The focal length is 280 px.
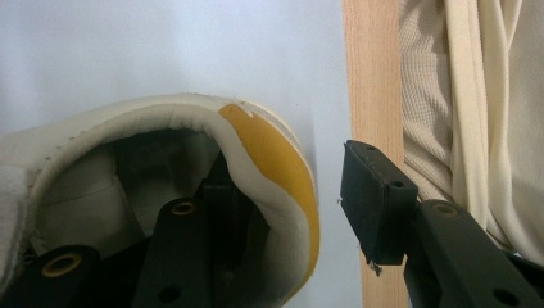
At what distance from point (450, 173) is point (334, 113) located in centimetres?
14.6

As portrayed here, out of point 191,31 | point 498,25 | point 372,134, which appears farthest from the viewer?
point 498,25

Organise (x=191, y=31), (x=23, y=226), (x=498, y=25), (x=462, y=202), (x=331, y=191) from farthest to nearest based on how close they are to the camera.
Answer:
1. (x=462, y=202)
2. (x=498, y=25)
3. (x=331, y=191)
4. (x=191, y=31)
5. (x=23, y=226)

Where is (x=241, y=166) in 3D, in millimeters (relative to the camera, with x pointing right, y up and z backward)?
(-7, -3, -61)

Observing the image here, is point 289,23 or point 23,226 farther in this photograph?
point 289,23

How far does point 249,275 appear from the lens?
0.08 m

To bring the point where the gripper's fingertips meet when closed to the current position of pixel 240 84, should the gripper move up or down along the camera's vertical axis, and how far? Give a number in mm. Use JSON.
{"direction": "up", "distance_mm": 37}

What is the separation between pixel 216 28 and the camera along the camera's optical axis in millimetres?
112

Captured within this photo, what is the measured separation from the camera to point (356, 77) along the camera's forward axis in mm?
147

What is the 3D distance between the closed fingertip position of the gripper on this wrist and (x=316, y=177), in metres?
0.02

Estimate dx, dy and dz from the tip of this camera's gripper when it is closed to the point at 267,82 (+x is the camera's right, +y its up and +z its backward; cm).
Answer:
(-1.2, 3.8, -0.5)

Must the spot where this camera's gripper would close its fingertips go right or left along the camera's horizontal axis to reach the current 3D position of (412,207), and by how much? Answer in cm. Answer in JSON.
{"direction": "right", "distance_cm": 2.8}

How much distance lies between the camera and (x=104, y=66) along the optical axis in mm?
105

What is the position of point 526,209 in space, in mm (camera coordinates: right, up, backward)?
(182, -40, -197)

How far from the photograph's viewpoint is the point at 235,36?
4.47 inches

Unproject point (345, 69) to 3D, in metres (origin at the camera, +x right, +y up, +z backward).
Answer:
(0.033, 0.038, -0.125)

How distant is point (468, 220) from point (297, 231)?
0.04 metres

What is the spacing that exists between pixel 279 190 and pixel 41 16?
0.11m

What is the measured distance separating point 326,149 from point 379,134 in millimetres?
45

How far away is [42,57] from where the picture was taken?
0.10m

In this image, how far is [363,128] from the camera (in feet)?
0.50

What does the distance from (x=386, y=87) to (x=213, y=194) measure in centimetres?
12.1

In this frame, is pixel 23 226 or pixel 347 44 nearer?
pixel 23 226

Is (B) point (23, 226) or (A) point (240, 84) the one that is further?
(A) point (240, 84)

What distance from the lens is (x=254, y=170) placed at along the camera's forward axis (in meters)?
0.06

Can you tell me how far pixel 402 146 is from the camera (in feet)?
0.53

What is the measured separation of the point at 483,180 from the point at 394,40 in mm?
128
